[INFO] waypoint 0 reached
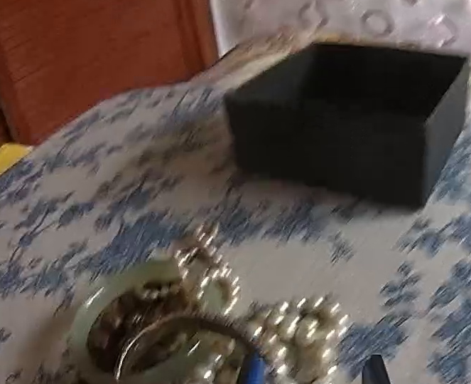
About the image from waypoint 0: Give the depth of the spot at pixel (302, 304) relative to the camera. Depth: 0.190 m.
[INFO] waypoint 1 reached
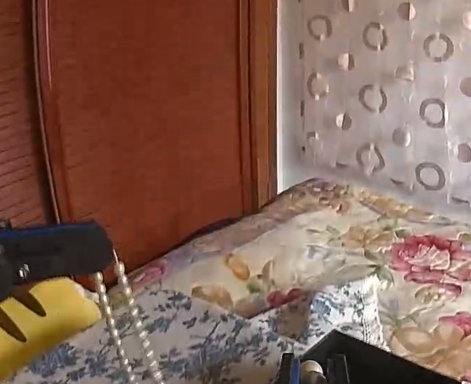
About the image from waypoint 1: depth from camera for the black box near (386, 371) Looks like 0.332 m.
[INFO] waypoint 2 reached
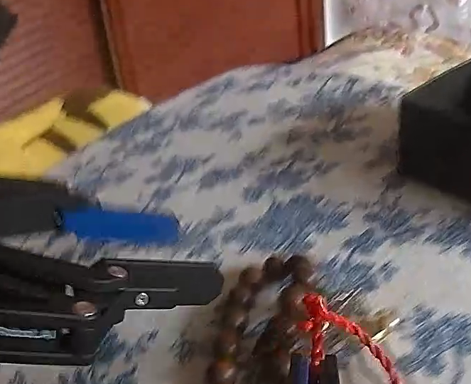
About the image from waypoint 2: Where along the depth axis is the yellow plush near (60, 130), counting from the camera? The yellow plush near (60, 130) sits about 0.666 m away.
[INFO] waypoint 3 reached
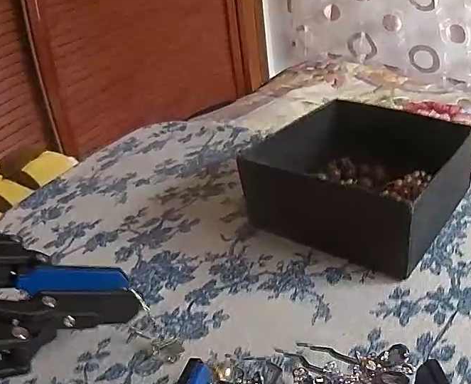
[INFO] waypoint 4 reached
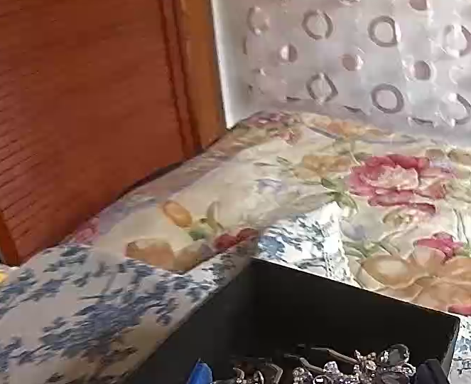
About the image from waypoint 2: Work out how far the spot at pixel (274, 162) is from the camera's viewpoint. The depth is 0.321 m.
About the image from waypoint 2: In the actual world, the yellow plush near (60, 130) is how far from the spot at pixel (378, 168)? Approximately 0.541 m.
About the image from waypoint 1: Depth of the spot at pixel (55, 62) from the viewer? It's about 0.906 m away.
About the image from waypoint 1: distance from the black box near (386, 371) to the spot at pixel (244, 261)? It's about 0.769 m.
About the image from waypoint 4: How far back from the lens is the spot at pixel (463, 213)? Maybe 0.874 m.
